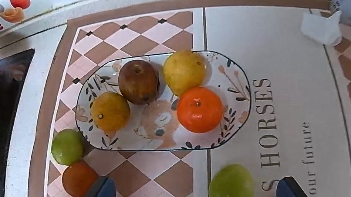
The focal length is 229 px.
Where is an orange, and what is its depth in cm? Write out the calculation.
Location: (199, 109)
Edge pixels: (178, 99), (220, 120)
Apparent size = √((220 − 178)² + (120 − 99)²) = 47 px
Real size ≈ 6.2 cm
Depth = focal length × real size / apparent size = 229 × 6.2 / 47 = 30.2 cm
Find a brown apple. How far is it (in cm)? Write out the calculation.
Location: (138, 82)
Edge pixels: (137, 59), (140, 105)
Apparent size = √((140 − 137)² + (105 − 59)²) = 46 px
Real size ≈ 6.7 cm
Depth = focal length × real size / apparent size = 229 × 6.7 / 46 = 33.4 cm
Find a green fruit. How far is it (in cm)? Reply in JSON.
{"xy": [67, 145], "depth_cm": 30.9}
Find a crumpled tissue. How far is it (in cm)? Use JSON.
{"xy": [322, 27], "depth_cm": 36.6}
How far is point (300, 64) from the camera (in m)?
0.358
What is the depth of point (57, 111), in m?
0.382
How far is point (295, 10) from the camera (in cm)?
40.1
